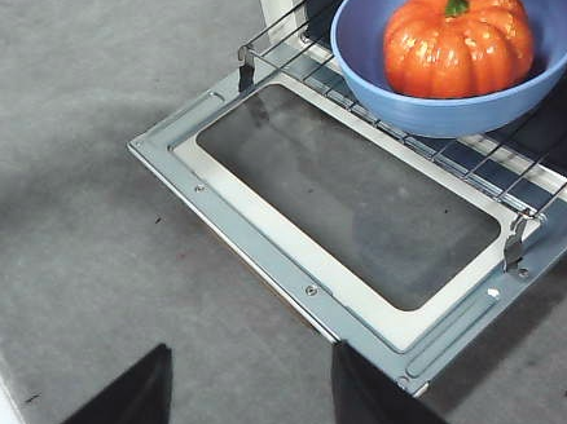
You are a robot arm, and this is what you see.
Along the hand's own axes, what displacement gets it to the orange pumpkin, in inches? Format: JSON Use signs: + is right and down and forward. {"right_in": 4.4, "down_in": -1.9, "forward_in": 8.7}
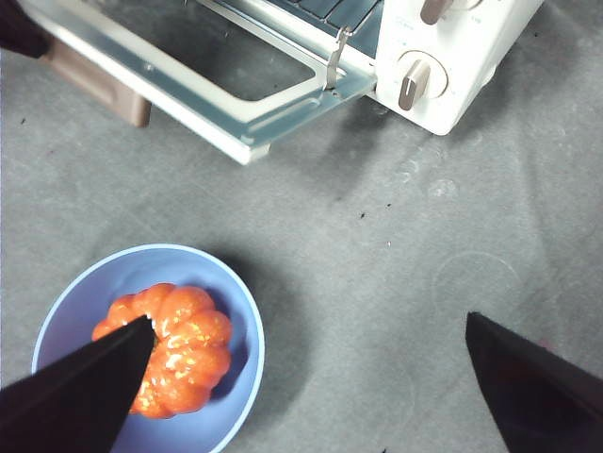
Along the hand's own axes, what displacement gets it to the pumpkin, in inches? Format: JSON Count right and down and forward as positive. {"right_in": -2.7, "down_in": 3.5, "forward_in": 3.7}
